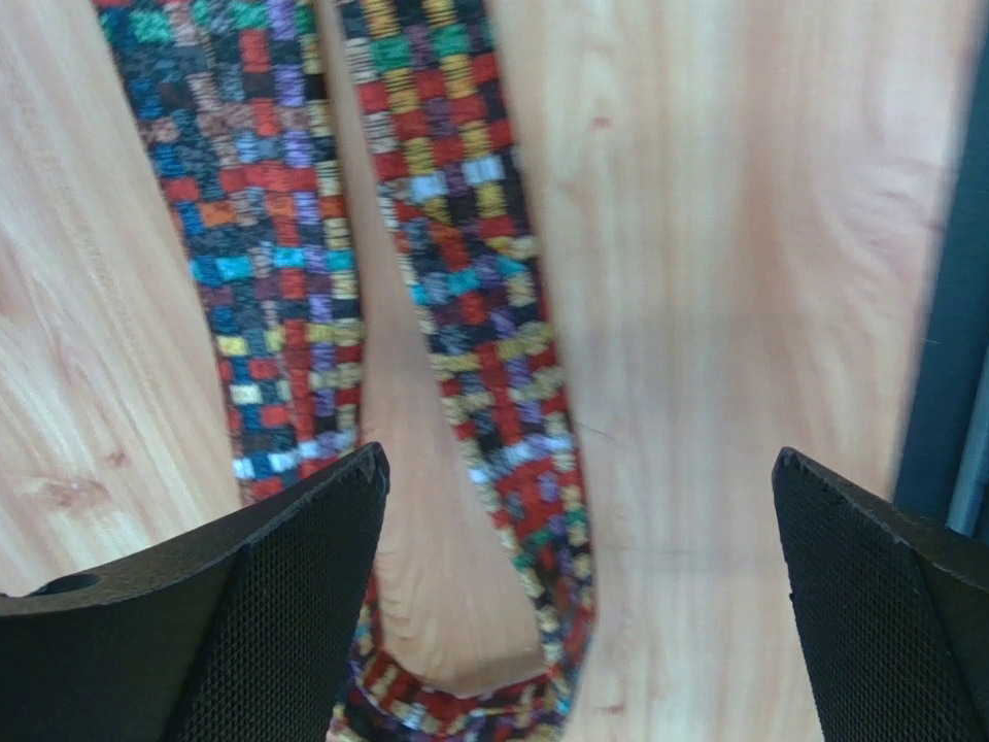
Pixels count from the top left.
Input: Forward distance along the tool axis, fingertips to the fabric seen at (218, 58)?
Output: around 3.0 inches
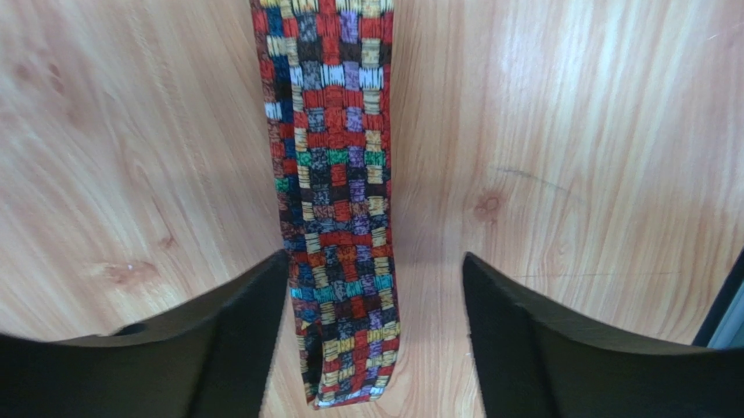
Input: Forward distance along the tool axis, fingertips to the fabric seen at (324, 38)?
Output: around 0.9 inches
